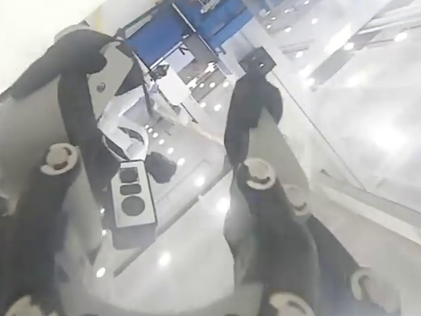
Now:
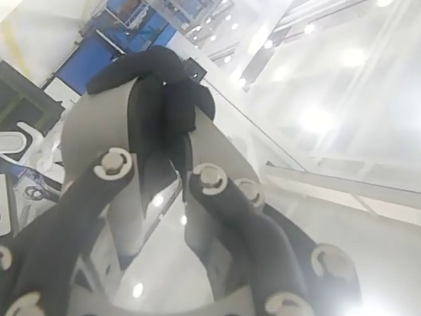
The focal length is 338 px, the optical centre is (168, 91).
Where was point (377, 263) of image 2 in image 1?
out of view
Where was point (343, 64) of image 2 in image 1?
out of view
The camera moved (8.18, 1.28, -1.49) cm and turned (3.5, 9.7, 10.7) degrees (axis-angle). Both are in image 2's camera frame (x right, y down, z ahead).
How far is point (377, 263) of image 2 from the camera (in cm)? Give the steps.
Match in image 1: out of view, so can't triangulate
Depth ≈ 670.2 cm
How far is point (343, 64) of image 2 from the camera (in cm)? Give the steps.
Match in image 1: out of view, so can't triangulate
Depth ≈ 851.1 cm
